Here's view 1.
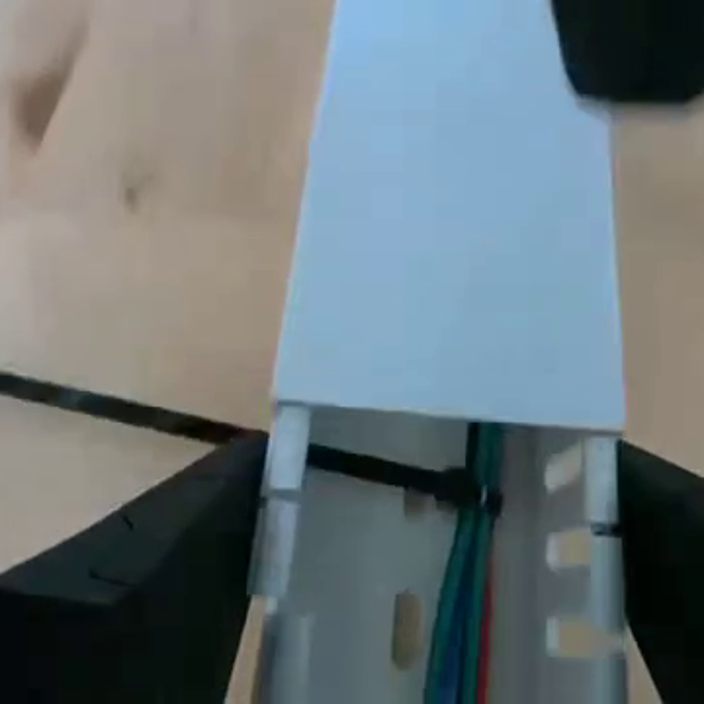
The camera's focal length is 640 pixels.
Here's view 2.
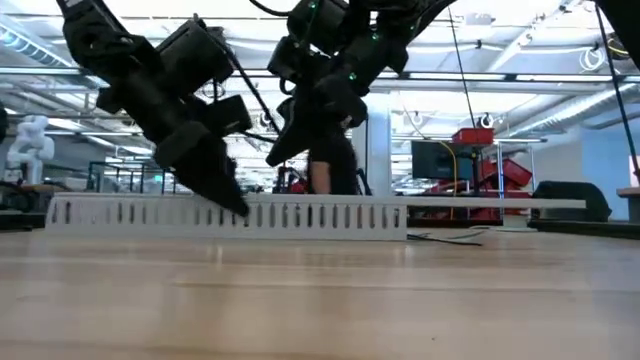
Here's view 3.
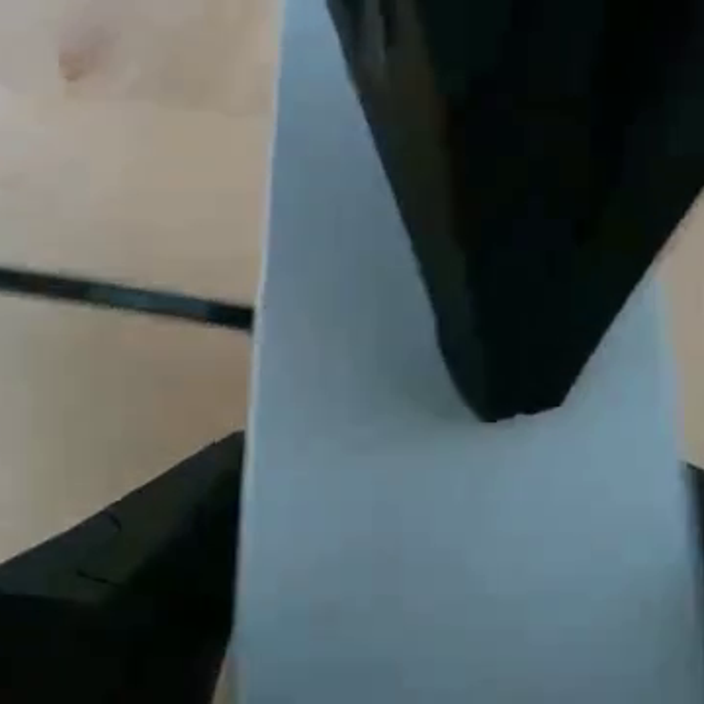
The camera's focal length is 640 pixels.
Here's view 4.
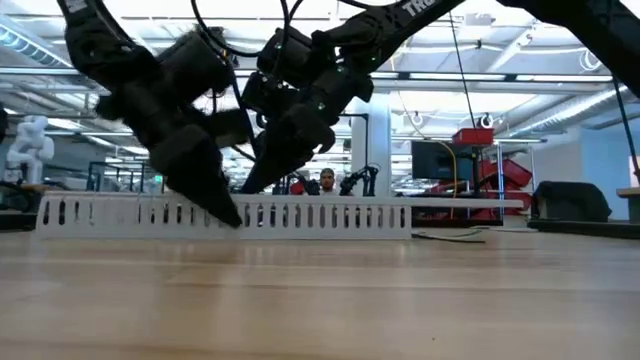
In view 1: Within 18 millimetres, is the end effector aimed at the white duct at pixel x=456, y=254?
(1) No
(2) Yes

1

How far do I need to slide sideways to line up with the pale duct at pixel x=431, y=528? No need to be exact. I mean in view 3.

Left by 4 millimetres.

